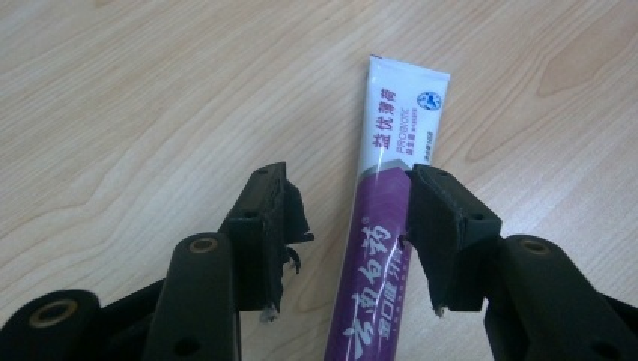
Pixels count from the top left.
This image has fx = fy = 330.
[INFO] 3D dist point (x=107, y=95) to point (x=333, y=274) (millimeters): 165
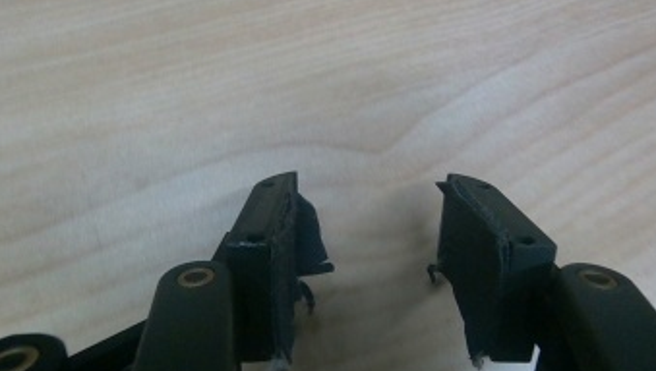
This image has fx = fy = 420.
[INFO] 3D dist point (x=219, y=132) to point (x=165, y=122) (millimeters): 16
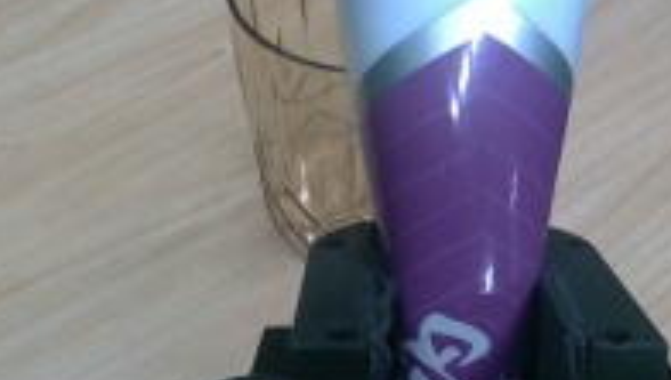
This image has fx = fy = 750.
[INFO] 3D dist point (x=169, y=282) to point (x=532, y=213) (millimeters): 200
